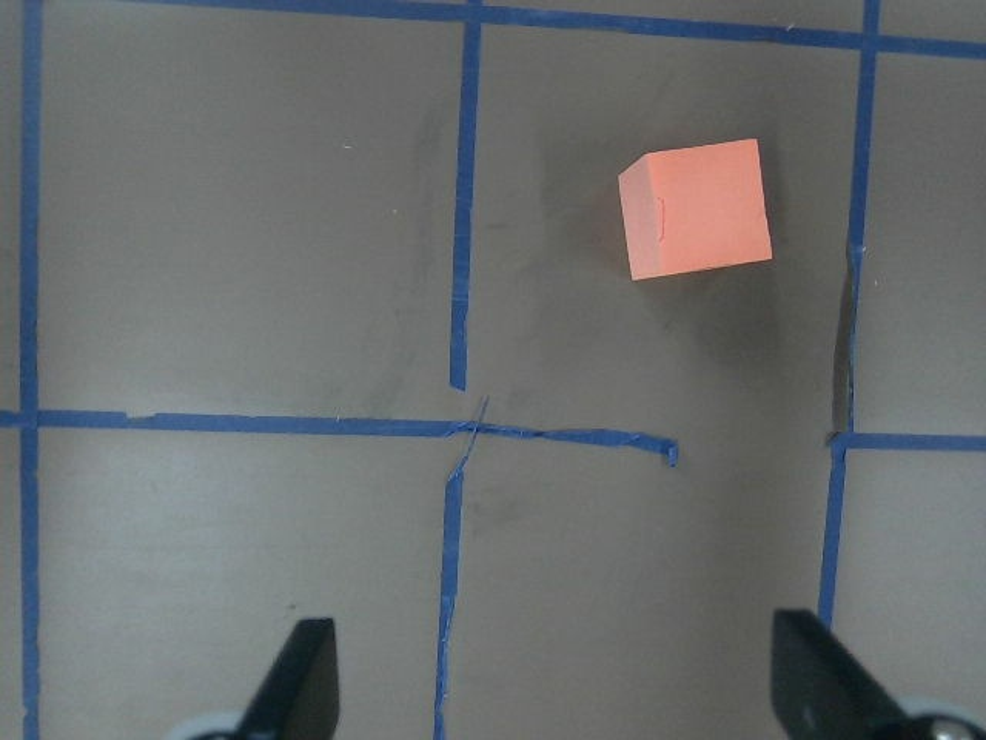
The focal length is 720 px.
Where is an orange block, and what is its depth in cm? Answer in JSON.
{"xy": [694, 201], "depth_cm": 36.6}
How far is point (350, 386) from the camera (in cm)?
42.1
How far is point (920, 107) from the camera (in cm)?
42.7
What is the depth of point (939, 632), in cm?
46.2
